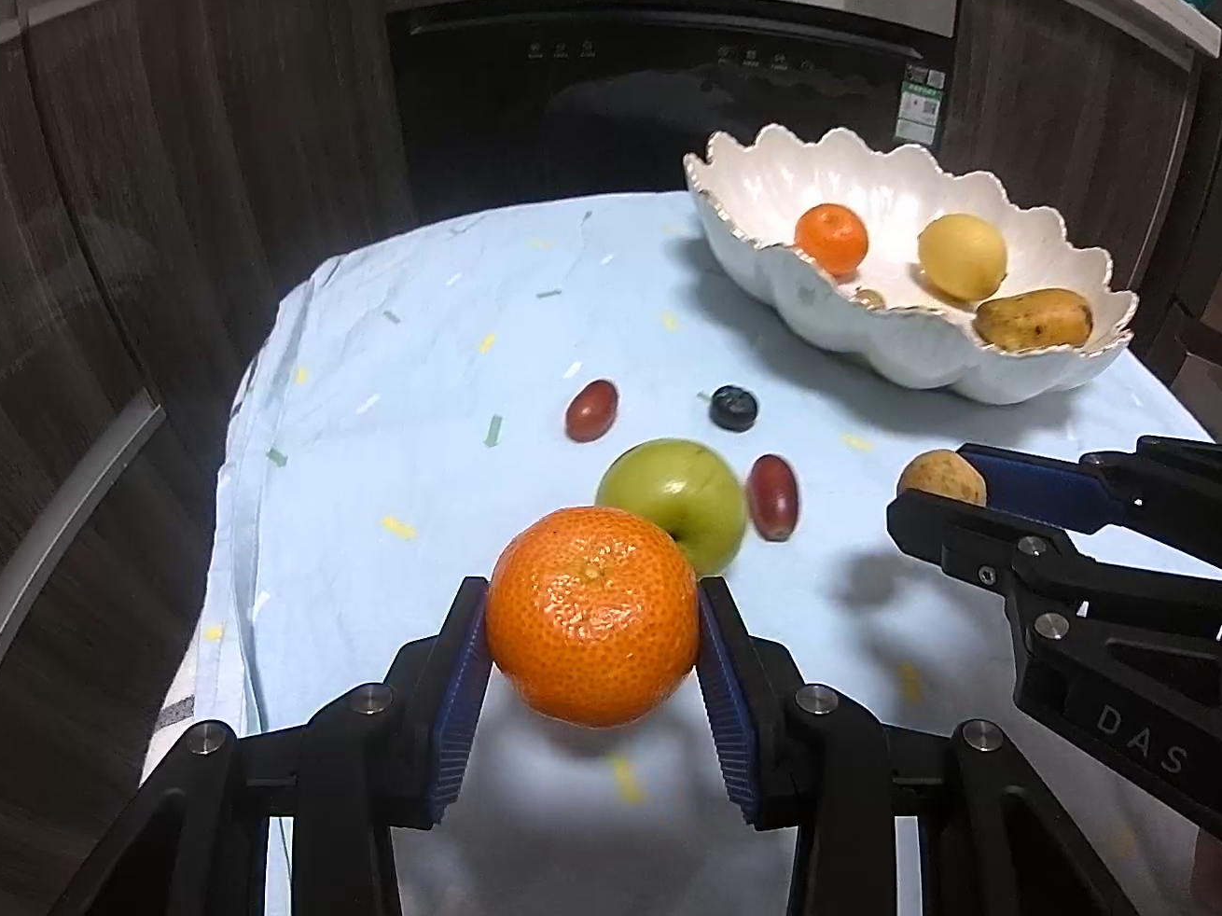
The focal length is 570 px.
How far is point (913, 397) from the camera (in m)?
0.254
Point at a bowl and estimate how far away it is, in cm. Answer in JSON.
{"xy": [751, 192], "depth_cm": 34.2}
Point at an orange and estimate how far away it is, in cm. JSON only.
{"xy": [590, 604], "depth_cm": 9.8}
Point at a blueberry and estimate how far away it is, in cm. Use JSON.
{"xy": [730, 407], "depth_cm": 23.6}
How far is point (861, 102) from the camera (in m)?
0.440
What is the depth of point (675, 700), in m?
0.158
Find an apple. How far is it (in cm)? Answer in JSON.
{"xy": [673, 482], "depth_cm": 16.3}
